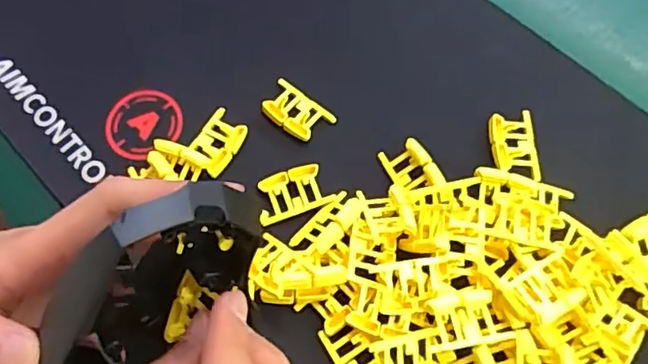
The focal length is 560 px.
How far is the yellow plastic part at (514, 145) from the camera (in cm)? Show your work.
Edges: (524, 109), (537, 181)
Physical size ≈ 4.4 cm
Size in the image = √((537 − 524)² + (181 − 109)²) = 73 px
Depth = focal length × physical size / size in the image = 560 × 4.4 / 73 = 33.8 cm
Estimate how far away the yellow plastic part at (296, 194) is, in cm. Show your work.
Edges: (261, 223), (345, 192)
Physical size ≈ 5.2 cm
Size in the image = √((345 − 261)² + (223 − 192)²) = 90 px
Depth = focal length × physical size / size in the image = 560 × 5.2 / 90 = 32.4 cm
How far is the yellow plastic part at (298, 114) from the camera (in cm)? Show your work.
Edges: (278, 79), (336, 122)
Physical size ≈ 4.5 cm
Size in the image = √((336 − 278)² + (122 − 79)²) = 72 px
Depth = focal length × physical size / size in the image = 560 × 4.5 / 72 = 35.0 cm
